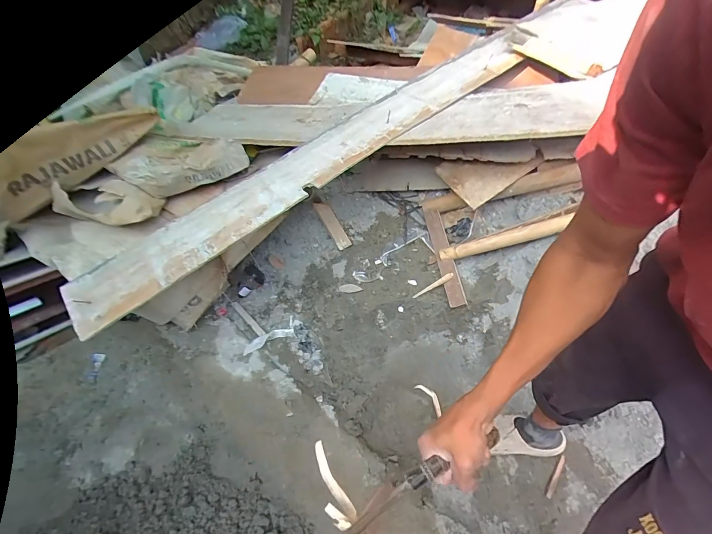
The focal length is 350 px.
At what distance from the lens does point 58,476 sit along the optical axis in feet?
3.34

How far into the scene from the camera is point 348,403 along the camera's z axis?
1093mm

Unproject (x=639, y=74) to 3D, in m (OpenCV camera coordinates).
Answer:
(0.186, -0.126, 0.230)

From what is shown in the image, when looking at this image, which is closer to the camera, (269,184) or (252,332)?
(269,184)

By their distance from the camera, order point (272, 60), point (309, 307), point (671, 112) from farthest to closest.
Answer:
1. point (272, 60)
2. point (309, 307)
3. point (671, 112)

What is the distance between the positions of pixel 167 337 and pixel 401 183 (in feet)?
3.39

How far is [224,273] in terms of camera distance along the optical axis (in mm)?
1130

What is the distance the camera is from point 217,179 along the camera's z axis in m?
1.18

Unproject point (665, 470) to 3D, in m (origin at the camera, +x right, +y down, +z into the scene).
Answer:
(0.378, 0.249, 0.429)

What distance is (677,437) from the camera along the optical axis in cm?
42.8

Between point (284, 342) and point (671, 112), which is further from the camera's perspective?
point (284, 342)

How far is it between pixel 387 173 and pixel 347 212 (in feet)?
0.78

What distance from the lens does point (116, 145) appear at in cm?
113.1

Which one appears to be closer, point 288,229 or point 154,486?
point 154,486

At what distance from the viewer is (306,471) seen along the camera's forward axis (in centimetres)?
94.6

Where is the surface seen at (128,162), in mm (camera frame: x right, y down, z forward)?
(-705, -323, 1086)

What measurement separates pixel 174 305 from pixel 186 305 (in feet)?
0.13

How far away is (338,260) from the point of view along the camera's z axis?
1377mm

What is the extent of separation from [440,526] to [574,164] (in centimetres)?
114.7

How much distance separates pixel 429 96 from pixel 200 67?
1.29 metres

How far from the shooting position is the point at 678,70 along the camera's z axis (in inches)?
8.09

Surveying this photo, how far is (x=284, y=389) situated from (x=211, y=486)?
0.31m

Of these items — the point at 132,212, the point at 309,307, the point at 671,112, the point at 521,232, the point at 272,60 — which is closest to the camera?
the point at 671,112
